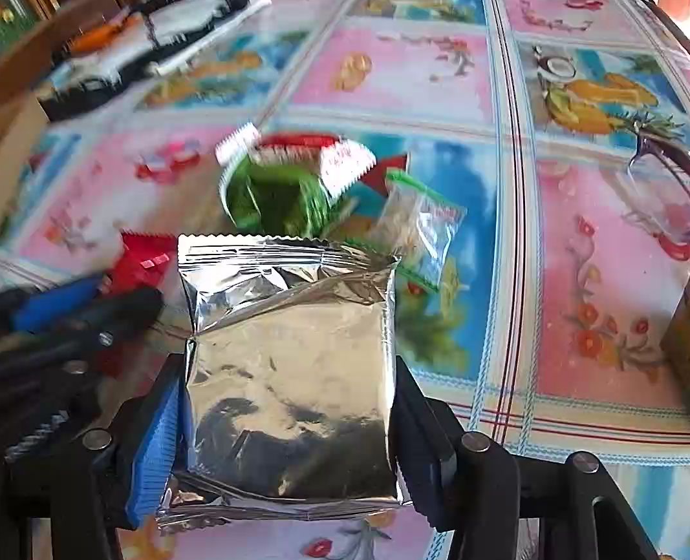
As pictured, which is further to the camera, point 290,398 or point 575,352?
point 575,352

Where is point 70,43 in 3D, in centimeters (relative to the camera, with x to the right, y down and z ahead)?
(-33.9, -30.5, 34.9)

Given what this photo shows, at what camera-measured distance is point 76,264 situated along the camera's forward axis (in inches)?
7.37

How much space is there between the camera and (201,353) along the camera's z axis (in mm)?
100

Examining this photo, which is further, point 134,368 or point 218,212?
point 218,212

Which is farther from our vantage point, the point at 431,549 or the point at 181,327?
the point at 181,327

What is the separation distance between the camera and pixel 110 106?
0.929ft

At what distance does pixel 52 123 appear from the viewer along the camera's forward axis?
294 mm

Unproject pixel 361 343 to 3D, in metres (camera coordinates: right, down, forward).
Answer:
(0.005, 0.017, 0.105)

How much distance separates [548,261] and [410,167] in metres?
0.081

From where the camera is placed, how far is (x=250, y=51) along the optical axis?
0.288m

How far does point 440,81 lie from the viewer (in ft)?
0.754

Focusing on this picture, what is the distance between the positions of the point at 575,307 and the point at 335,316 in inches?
4.09

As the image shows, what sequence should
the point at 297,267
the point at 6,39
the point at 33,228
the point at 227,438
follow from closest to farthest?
the point at 227,438
the point at 297,267
the point at 33,228
the point at 6,39

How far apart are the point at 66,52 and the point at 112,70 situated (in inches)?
7.93

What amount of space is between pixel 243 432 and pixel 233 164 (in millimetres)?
125

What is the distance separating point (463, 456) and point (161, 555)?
4.57 inches

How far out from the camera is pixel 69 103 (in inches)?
11.00

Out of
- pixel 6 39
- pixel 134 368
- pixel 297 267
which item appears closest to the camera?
pixel 297 267

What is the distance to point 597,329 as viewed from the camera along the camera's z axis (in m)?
0.137

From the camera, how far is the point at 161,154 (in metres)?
0.226

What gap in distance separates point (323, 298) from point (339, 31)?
0.899ft

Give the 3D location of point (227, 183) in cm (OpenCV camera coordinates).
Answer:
(-5.0, -4.2, 16.4)
